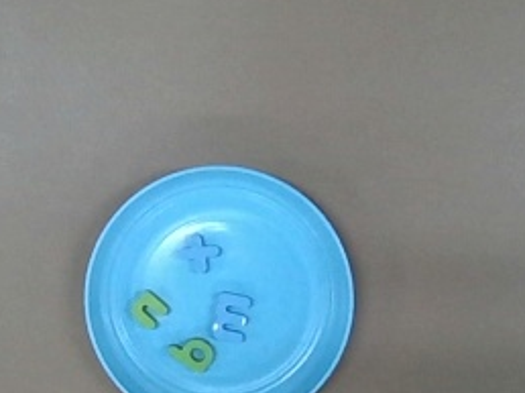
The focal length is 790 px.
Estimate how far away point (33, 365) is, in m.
0.62
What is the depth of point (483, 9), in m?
0.59
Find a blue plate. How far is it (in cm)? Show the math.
Pixel: (218, 277)
Edges: (86, 299), (353, 299)
Span in pixels = 353 - 86 = 267 px
Actual span ≈ 19.8 cm
Depth = focal length · actual span / span in pixels = 790 · 19.8 / 267 = 58.6 cm
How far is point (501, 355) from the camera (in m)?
0.61
